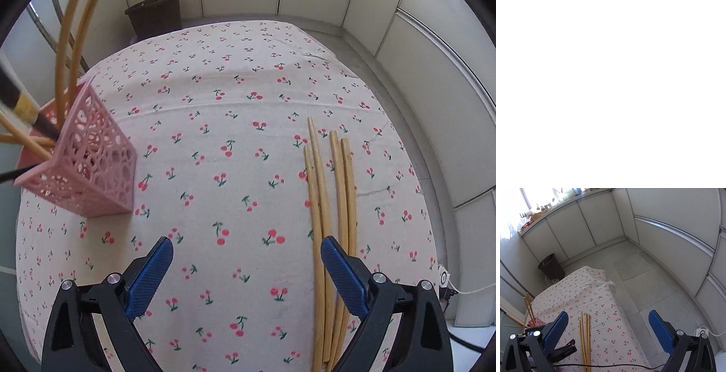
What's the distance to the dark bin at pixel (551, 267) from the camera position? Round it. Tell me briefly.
Maybe 92cm.
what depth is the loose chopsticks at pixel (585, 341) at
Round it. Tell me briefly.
Its depth is about 30cm.
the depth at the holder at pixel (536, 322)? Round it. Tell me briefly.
Roughly 29cm from the viewpoint.
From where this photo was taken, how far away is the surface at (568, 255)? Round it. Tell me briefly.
118cm from the camera.
